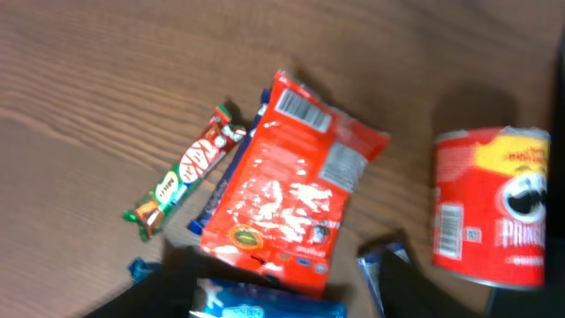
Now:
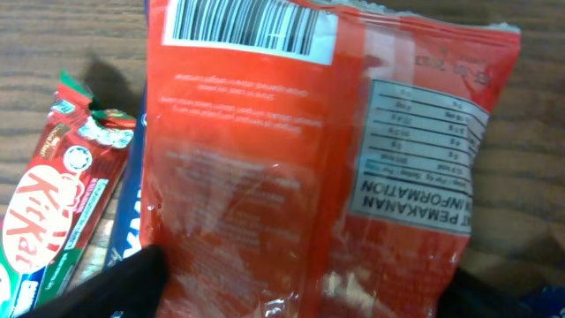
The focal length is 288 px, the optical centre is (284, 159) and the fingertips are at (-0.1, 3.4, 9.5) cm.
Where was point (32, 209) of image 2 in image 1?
[195, 157]
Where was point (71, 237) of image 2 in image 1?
[204, 173]
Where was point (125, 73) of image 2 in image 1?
[241, 109]
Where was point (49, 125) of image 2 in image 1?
[211, 125]
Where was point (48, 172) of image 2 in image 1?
[207, 144]
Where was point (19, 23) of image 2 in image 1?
[199, 75]
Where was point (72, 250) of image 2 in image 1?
[201, 178]
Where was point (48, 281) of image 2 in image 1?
[190, 188]
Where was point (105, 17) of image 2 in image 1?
[238, 83]
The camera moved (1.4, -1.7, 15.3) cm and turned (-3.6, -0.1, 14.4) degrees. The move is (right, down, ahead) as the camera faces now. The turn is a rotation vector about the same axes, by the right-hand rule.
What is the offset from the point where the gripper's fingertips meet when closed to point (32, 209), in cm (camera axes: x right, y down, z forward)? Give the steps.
Match in image 1: (195, 157)
Lens distortion: small
Without the rotation = (195, 157) rotated by (3.6, 0.1, -14.4) degrees = (196, 161)
Parallax in x = 196 − 32 = 164 px
Pixels from centre = 196 − 284 = -88 px
Depth = (focal length × move right − pixels from centre × move ahead) ÷ parallax = (288 × 1.4 − (-88) × 15.3) ÷ 164 = (403.2 − (-1346.4)) ÷ 164 = 1749.6 ÷ 164 = 10.7 cm
Right of the camera = (x − centre x) × depth ÷ focal length = (32 − 284) × 10.7 ÷ 288 = -9.4 cm
Down from the camera = (y − centre y) × depth ÷ focal length = (209 − 159) × 10.7 ÷ 288 = 1.9 cm
Offset = (right, down, depth) − fingertips = (-9.4, 1.9, 10.7) − (-0.1, 3.4, 9.5) = (-9.3, -1.5, 1.2) cm
Would closing now pinch that exact spot? no
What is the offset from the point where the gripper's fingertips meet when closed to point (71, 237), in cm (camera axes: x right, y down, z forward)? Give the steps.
Match in image 1: (204, 173)
Lens distortion: small
Without the rotation = (204, 173) rotated by (3.6, 0.1, -14.4) degrees = (209, 174)
Parallax in x = 209 − 71 = 138 px
Pixels from centre = 209 − 284 = -75 px
Depth = (focal length × move right − pixels from centre × move ahead) ÷ parallax = (288 × 1.4 − (-75) × 15.3) ÷ 138 = (403.2 − (-1147.5)) ÷ 138 = 1550.7 ÷ 138 = 11.2 cm
Right of the camera = (x − centre x) × depth ÷ focal length = (71 − 284) × 11.2 ÷ 288 = -8.3 cm
Down from the camera = (y − centre y) × depth ÷ focal length = (237 − 159) × 11.2 ÷ 288 = 3.0 cm
Offset = (right, down, depth) − fingertips = (-8.3, 3.0, 11.2) − (-0.1, 3.4, 9.5) = (-8.2, -0.4, 1.7) cm
Would closing now pinch that exact spot? no
